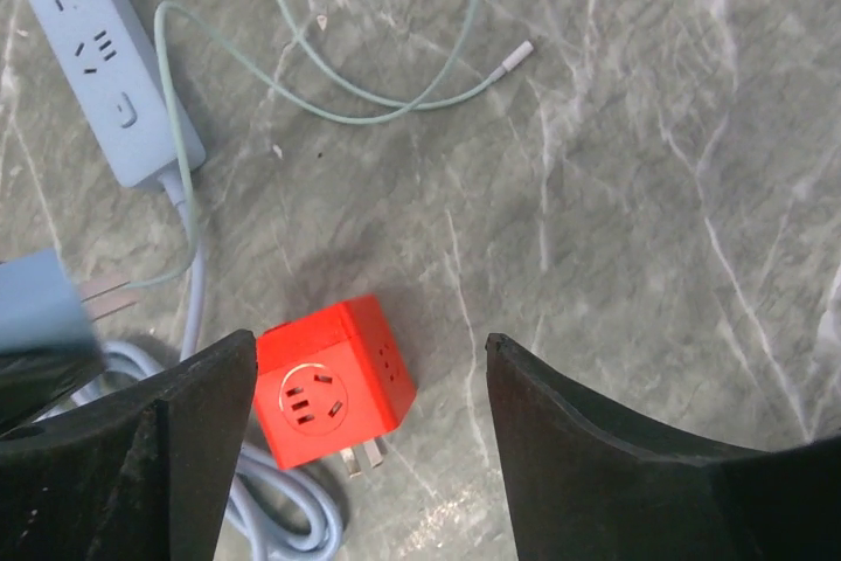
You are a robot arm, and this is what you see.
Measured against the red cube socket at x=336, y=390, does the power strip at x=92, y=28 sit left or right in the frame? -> left
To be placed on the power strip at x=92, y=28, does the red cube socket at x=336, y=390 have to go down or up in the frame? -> up
